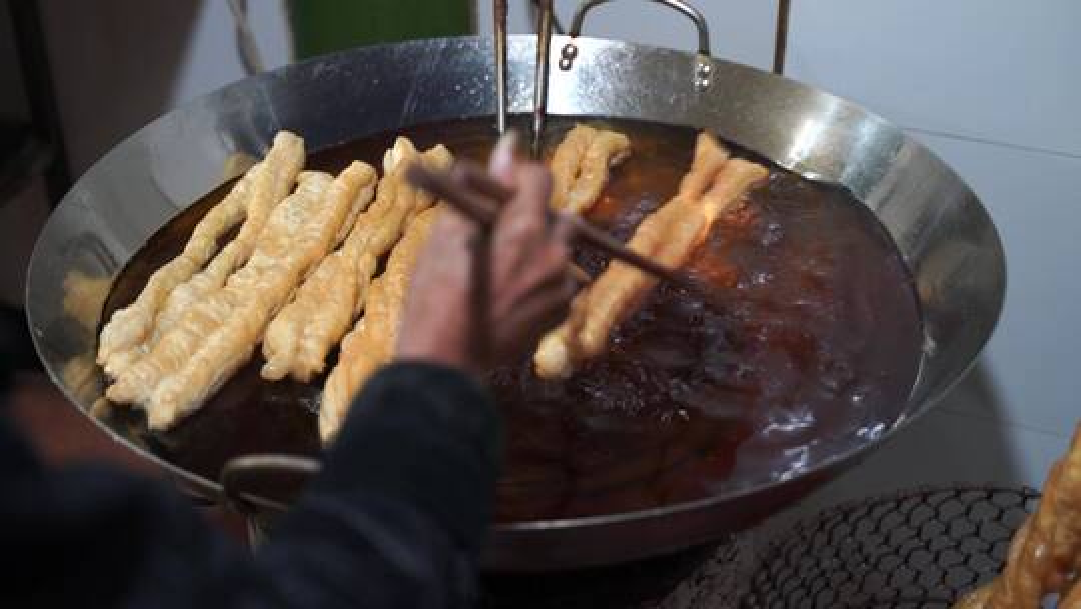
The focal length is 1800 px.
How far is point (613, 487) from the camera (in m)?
1.230
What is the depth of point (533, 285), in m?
0.992
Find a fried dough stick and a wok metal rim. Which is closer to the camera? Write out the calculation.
Fried dough stick: at (243, 301), depth ≈ 139.7 cm
Wok metal rim: at (545, 523), depth ≈ 111.7 cm
Depths: 111.7 < 139.7
Closer to the camera: wok metal rim
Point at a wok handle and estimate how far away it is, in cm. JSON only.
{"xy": [257, 469], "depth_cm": 111.4}
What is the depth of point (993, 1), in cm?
161.3
